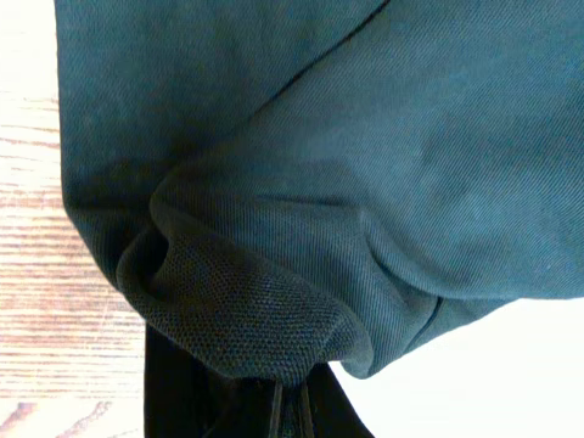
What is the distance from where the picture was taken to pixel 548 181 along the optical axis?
0.140 meters

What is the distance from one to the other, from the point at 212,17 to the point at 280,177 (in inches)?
2.11

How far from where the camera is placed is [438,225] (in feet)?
0.476

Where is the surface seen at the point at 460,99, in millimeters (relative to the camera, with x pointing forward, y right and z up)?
(136, 59, 42)

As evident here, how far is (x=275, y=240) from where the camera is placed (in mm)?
133

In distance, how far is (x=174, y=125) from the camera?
131mm

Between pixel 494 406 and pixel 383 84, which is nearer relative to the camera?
pixel 383 84

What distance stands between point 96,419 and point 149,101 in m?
0.133

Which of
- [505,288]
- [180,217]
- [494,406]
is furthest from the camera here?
[494,406]

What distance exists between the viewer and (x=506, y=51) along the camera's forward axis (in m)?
0.132

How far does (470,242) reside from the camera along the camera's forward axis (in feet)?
0.478

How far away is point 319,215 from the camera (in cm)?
13.6

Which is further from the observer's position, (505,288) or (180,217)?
(505,288)

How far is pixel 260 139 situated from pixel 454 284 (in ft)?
0.292

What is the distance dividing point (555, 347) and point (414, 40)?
146 millimetres

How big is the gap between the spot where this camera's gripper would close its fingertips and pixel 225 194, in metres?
0.061

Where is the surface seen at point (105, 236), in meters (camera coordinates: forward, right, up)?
(0.131, -0.062, -0.006)

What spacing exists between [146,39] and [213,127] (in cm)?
3.3

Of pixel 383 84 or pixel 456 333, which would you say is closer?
pixel 383 84

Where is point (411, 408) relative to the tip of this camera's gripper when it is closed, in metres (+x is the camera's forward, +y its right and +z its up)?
(0.082, 0.054, -0.052)

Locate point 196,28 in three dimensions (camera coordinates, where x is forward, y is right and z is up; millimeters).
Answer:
(121, -29, 59)

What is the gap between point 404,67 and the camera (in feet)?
0.415

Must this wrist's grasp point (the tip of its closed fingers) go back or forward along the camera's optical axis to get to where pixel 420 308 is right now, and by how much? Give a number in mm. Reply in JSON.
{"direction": "forward", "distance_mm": 56}

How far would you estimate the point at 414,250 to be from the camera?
146 mm

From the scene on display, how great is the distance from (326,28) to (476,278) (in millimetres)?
104

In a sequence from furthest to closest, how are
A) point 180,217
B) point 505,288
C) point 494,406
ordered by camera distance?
point 494,406
point 505,288
point 180,217

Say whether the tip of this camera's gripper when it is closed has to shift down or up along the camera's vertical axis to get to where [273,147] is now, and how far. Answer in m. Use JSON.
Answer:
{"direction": "up", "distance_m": 0.058}
